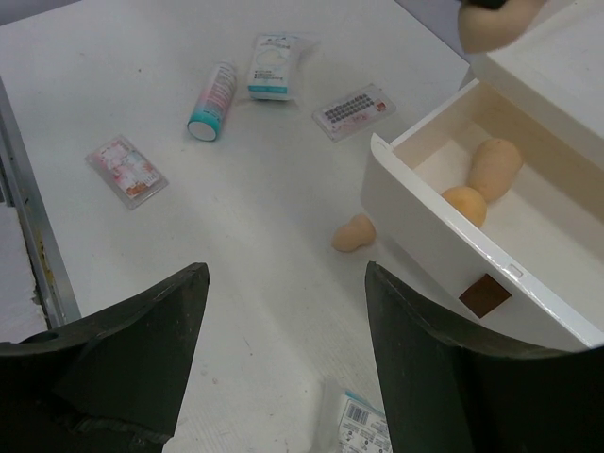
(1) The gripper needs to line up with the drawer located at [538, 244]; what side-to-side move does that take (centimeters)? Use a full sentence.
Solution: The left/right displacement of the drawer relative to the tool tip is 20.0 cm right.
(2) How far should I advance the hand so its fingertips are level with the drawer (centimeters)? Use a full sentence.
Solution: Along the tool axis, the drawer sits beyond the tool tip by 10.2 cm.
